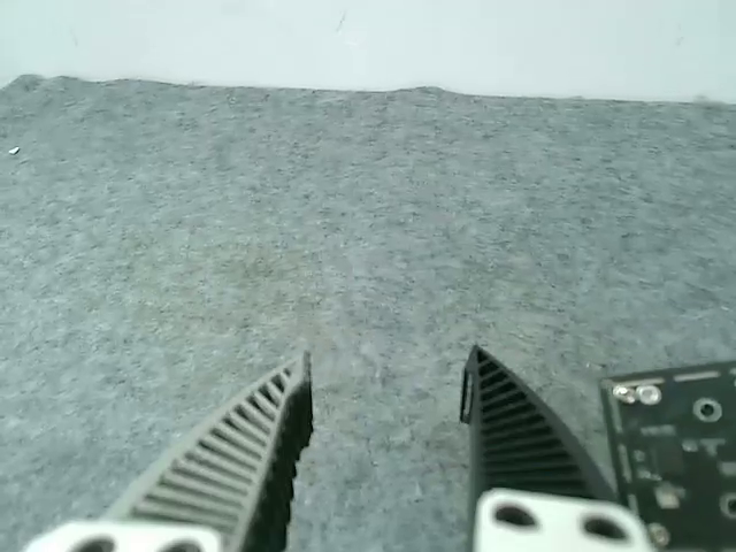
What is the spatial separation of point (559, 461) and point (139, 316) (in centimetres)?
23.3

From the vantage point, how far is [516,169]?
1.043ft

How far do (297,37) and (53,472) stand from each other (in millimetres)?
315

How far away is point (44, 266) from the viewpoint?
29.8 centimetres

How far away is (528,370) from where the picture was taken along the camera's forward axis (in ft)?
0.75

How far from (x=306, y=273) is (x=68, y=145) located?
23.1cm

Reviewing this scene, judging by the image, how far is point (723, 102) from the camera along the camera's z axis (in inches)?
13.59

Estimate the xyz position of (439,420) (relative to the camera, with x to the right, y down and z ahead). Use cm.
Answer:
(3.1, 6.0, 21.6)

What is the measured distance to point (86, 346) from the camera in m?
0.26

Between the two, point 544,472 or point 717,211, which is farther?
point 717,211

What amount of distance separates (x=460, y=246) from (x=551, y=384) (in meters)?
0.09

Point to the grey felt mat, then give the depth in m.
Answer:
(345, 207), 0.310 m

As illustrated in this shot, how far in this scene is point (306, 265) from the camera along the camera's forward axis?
282mm

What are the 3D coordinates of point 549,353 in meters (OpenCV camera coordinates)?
(0.082, 0.034, 0.233)

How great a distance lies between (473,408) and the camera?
4.23 inches

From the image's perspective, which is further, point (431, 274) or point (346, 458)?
point (431, 274)

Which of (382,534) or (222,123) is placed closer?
(382,534)

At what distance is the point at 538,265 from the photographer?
0.27m
